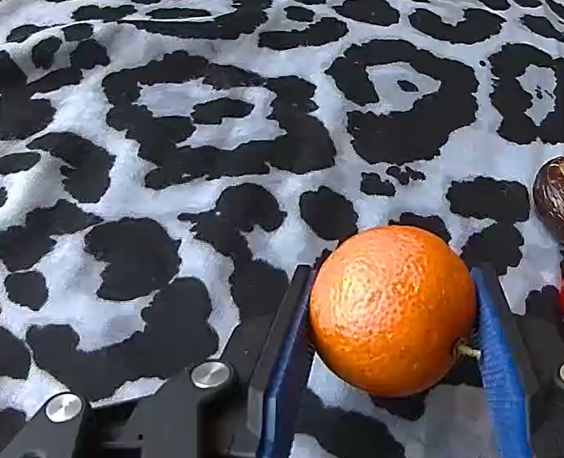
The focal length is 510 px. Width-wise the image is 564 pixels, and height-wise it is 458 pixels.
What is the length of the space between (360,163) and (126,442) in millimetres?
139

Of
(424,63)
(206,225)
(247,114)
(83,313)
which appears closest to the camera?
(83,313)

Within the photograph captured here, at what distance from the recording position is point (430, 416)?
0.133 metres

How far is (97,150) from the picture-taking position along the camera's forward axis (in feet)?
0.597

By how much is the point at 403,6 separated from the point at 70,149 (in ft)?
0.614

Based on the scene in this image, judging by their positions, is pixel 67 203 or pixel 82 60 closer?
pixel 67 203

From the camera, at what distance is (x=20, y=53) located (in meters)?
0.193

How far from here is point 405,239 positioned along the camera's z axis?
10.7cm

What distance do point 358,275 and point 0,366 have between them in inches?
4.40

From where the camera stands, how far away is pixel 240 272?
15.8 cm

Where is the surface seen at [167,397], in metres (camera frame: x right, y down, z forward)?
(-0.020, 0.028, 0.078)

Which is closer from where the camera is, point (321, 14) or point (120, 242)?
point (120, 242)

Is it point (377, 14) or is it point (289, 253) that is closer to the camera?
point (289, 253)

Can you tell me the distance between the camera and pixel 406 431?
13.1 cm

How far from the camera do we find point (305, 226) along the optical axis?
6.68 inches

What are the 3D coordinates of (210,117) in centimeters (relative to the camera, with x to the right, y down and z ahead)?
(-2.9, -4.4, 19.8)

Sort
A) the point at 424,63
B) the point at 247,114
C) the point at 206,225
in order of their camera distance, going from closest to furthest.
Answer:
the point at 206,225
the point at 247,114
the point at 424,63

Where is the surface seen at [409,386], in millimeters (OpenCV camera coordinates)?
(25, 34, 101)

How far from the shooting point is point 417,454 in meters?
0.126

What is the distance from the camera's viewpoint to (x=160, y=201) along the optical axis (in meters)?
0.173

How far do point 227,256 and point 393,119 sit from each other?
3.66 inches

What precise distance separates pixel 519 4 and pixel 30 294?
311mm

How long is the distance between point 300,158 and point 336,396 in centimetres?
8.9
